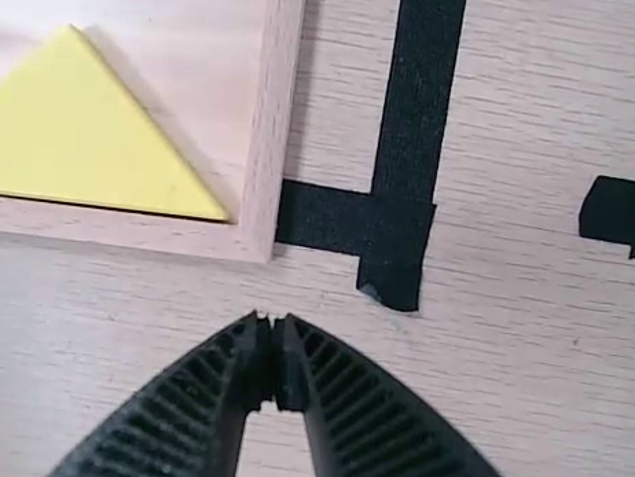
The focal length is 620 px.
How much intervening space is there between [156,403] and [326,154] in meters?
0.101

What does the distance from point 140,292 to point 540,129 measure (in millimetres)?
127

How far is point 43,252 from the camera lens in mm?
185

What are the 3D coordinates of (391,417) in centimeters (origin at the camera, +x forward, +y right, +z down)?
(10.0, 1.2, 2.9)

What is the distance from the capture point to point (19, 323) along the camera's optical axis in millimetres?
187

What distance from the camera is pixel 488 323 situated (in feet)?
0.616

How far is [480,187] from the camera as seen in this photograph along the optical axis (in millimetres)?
185

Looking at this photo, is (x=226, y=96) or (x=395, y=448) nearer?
(x=395, y=448)

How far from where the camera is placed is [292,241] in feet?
0.608

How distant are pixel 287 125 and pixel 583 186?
0.290 ft

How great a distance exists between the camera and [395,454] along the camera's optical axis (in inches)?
3.63

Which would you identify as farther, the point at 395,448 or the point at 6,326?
the point at 6,326

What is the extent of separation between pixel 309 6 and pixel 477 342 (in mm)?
111

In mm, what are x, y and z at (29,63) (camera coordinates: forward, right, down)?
(172, -79, -48)

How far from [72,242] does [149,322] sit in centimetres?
3.3

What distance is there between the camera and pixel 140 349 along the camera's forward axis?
7.39 inches

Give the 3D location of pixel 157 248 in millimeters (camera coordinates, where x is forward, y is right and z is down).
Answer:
(178, -46, 3)

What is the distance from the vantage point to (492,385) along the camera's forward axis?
0.620ft

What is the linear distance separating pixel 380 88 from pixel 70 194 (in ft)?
0.306

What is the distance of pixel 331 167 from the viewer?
0.184 m
